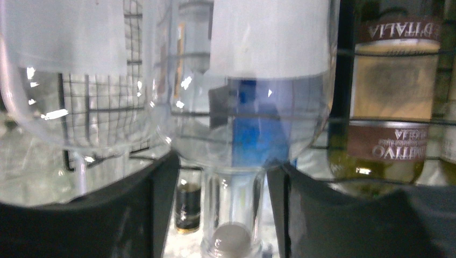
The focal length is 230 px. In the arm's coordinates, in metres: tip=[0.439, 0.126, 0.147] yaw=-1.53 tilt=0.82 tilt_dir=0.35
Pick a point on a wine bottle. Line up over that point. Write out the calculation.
Wine bottle: pixel (395, 86)
Where the gripper would land: (223, 157)
Gap right in the image ≈ 0.108 m
Gap up in the image ≈ 0.046 m
Image right, in the arm's axes = (cos(yaw), sin(yaw)) = (cos(-1.53), sin(-1.53)) = (0.041, -0.999)
Image up, in the arm's axes = (-sin(yaw), cos(yaw)) = (0.999, 0.041)
Move = gap right · image right + gap up · image up = 0.108 · (0.041, -0.999) + 0.046 · (0.999, 0.041) = (0.050, -0.106) m
New position = tip + move = (0.439, 0.126) + (0.050, -0.106) = (0.489, 0.020) m
Length of the move = √(0.050² + (-0.106)²) = 0.117 m
Lined up already (within 0.02 m)? 0.117 ≥ 0.02, so no
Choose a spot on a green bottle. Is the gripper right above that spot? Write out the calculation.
Green bottle: pixel (392, 107)
Where the gripper would land: (223, 157)
Gap right in the image ≈ 0.107 m
Gap up in the image ≈ 0.032 m
Image right, in the arm's axes = (cos(yaw), sin(yaw)) = (cos(-1.53), sin(-1.53)) = (0.041, -0.999)
Image up, in the arm's axes = (-sin(yaw), cos(yaw)) = (0.999, 0.041)
Move = gap right · image right + gap up · image up = 0.107 · (0.041, -0.999) + 0.032 · (0.999, 0.041) = (0.036, -0.106) m
New position = tip + move = (0.439, 0.126) + (0.036, -0.106) = (0.475, 0.020) m
Length of the move = √(0.036² + (-0.106)²) = 0.112 m
Lined up (within 0.02 m)? 0.112 ≥ 0.02, so no
